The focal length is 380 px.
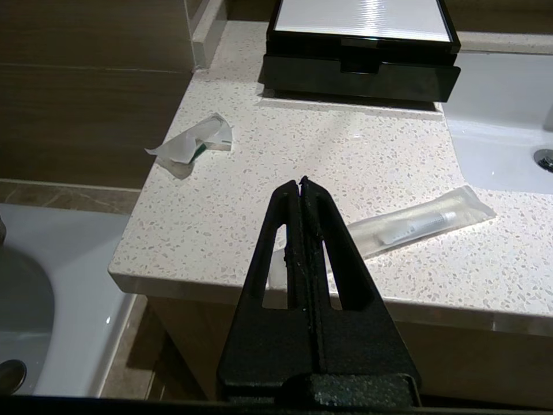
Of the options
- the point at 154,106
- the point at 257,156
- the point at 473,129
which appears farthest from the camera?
the point at 473,129

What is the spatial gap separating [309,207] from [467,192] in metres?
0.297

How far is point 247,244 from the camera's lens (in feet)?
1.067

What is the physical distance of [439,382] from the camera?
16.98 inches

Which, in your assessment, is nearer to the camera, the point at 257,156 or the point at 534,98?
the point at 257,156

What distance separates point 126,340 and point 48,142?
1.175 ft

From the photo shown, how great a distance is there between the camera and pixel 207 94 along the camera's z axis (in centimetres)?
46.2

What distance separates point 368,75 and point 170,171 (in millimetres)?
239

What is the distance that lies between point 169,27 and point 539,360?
0.535 meters

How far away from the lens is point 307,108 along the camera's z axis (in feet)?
1.465

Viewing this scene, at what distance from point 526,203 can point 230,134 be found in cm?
29.8

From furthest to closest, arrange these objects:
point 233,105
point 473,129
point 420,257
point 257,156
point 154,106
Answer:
point 473,129, point 154,106, point 233,105, point 257,156, point 420,257

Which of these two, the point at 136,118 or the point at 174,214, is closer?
the point at 174,214

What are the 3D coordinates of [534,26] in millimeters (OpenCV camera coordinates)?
(388, -273, 575)

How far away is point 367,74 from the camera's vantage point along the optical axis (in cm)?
41.9

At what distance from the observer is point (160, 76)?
1.660ft

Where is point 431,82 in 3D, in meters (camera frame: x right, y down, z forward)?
(0.170, -0.138, 0.417)

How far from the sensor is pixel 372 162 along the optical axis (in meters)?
0.390

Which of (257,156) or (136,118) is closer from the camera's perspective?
(257,156)

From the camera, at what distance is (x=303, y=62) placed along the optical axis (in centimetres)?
41.7

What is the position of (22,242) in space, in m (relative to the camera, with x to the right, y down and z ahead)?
(-0.409, 0.057, 0.592)

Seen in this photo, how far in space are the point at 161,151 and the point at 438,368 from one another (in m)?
0.368

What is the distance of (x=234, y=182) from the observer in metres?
0.371
